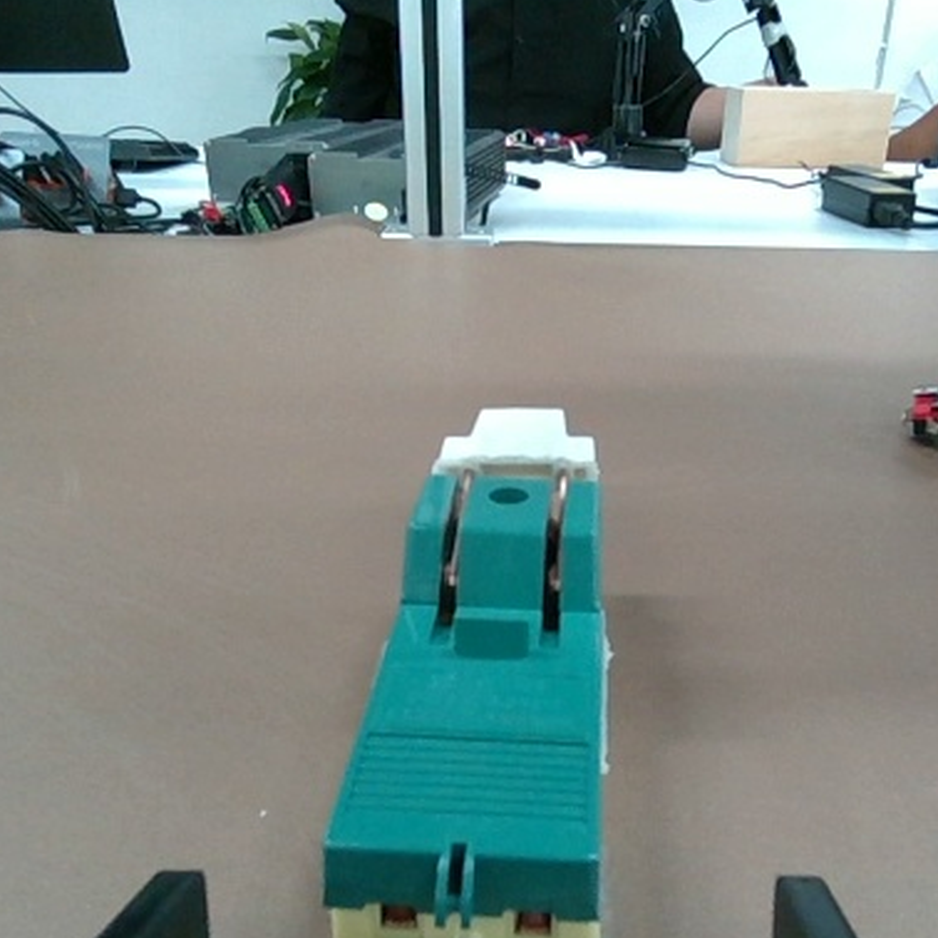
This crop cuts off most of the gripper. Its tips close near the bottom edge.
fingertips → the switch at (482, 705) = 0.038 meters
